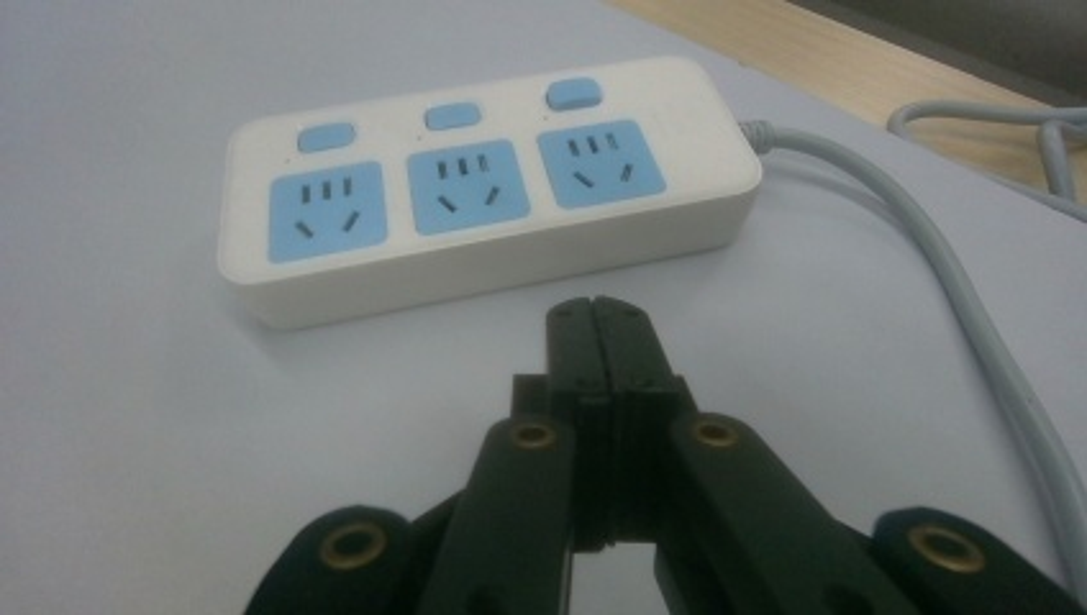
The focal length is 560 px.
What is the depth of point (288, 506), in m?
0.153
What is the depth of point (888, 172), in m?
0.217
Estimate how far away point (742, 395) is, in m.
0.169
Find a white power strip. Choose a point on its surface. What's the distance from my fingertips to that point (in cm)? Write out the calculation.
Where the fingertips would meet: pixel (586, 339), depth ≈ 11.2 cm
White power strip: pixel (429, 198), depth ≈ 16.9 cm
Ahead = object depth - fingertip depth = 16.9 - 11.2 = 5.7 cm
Right of the fingertips ≈ -4.3 cm
Down from the fingertips ≈ -4.0 cm
Distance = sqrt(ahead^2 + right^2 + down^2) = sqrt(5.7^2 + (-4.3)^2 + (-4.0)^2) = 8.2 cm
